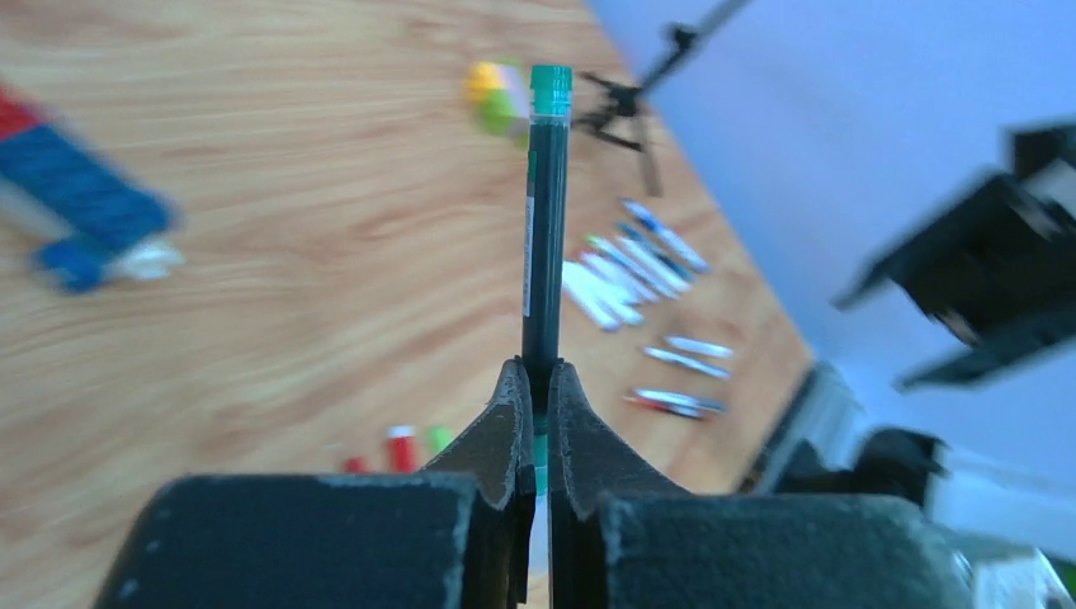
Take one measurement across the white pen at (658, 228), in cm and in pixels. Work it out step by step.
Real size ≈ 13.9 cm
Edge pixels: (624, 199), (708, 271)
Apparent size = √((708 − 624)² + (271 − 199)²) = 111 px
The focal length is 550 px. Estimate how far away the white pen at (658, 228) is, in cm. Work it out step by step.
Depth = focal length × real size ÷ apparent size = 550 × 13.9 ÷ 111 = 68.9 cm
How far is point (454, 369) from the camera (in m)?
0.40
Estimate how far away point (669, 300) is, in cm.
61.3
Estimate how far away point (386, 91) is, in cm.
47.5
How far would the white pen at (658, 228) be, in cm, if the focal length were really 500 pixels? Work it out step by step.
Depth = focal length × real size ÷ apparent size = 500 × 13.9 ÷ 111 = 62.6 cm
